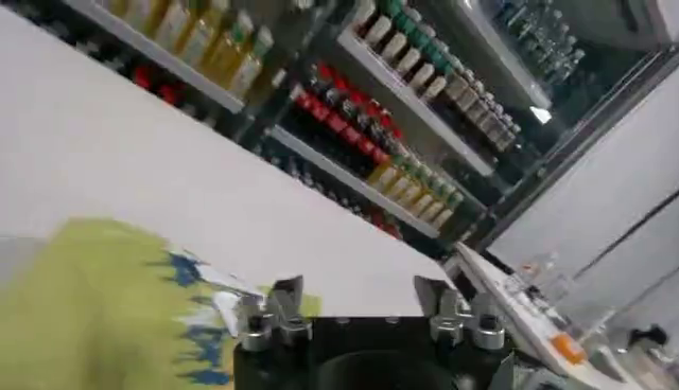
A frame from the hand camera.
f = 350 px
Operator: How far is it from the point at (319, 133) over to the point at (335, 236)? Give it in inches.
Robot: 26.6 inches
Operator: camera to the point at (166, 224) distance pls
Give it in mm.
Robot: 336 millimeters
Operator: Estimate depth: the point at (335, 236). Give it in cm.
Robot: 60.1 centimeters
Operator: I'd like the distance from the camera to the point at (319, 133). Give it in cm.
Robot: 120.6 centimeters
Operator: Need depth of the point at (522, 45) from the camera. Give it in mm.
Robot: 1307 millimeters
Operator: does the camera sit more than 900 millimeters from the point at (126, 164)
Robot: no
